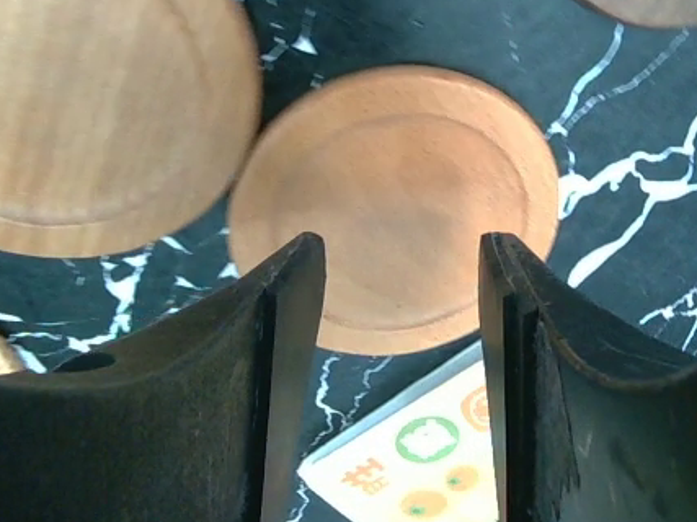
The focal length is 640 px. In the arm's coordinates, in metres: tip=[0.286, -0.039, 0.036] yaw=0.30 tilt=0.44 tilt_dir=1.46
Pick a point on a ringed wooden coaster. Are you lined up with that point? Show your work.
Ringed wooden coaster: at (399, 163)
Where the gripper would land: (388, 200)
Error right in the image ≈ 0.003 m
Error up in the image ≈ 0.011 m
Image right, in the arm's axes = (cos(yaw), sin(yaw)) = (cos(0.30), sin(0.30)) = (0.955, 0.296)
Image up, in the arm's axes = (-sin(yaw), cos(yaw)) = (-0.296, 0.955)
Move = error right * image right + error up * image up = 0.003 * (0.955, 0.296) + 0.011 * (-0.296, 0.955) = (0.000, 0.011) m
Goal = tip + move = (0.286, -0.039) + (0.000, 0.011) = (0.286, -0.028) m
Distance to move = sqrt(0.000^2 + 0.011^2) = 0.011 m
Lined up (within 0.02 m)? 0.011 < 0.02, so yes
